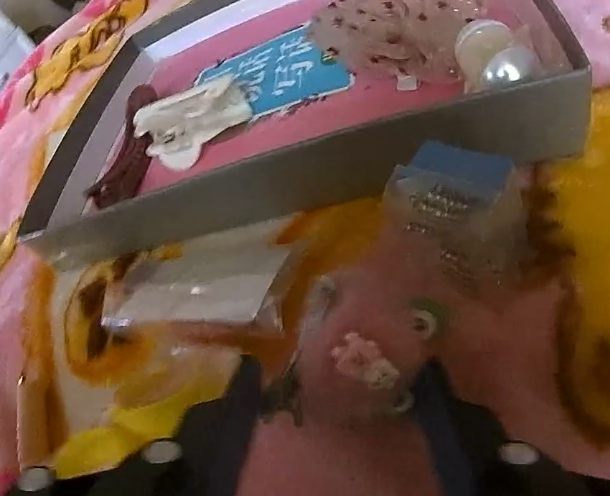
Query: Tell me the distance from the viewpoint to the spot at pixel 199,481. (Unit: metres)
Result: I'd estimate 0.071 metres.
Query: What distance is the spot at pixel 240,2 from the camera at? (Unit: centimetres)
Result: 32.0 centimetres from the camera.
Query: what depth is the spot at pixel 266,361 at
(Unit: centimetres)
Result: I'd say 14.7 centimetres.
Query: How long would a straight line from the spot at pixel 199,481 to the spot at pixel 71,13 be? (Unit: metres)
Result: I'd say 2.332 metres.
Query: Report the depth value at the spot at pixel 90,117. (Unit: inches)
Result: It's about 12.0 inches away.
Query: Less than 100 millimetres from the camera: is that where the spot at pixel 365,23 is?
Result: nope
